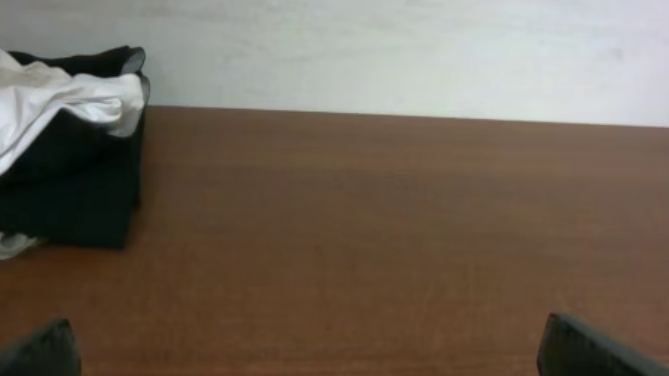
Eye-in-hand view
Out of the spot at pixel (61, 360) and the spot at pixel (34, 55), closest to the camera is the spot at pixel (61, 360).
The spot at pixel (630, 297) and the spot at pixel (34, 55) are six hundred seventy-three millimetres apart.
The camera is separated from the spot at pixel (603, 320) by three hundred forty-six millimetres.
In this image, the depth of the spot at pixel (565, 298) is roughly three hundred sixty-two millimetres.
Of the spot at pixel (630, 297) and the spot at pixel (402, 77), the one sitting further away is the spot at pixel (402, 77).
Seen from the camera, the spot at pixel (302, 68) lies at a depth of five hundred ninety-seven millimetres.
